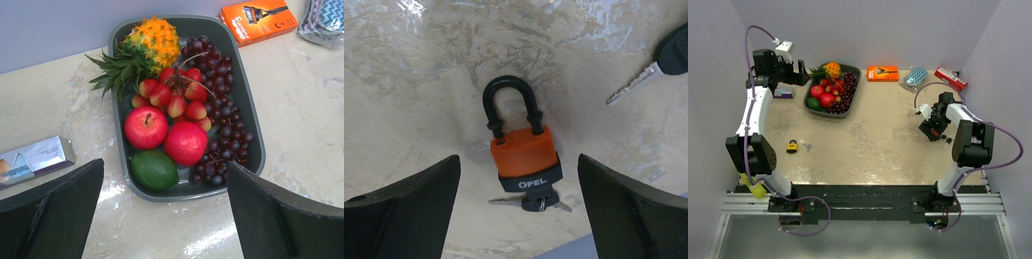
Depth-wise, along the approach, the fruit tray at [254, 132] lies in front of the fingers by 18 cm.
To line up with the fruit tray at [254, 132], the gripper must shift right.
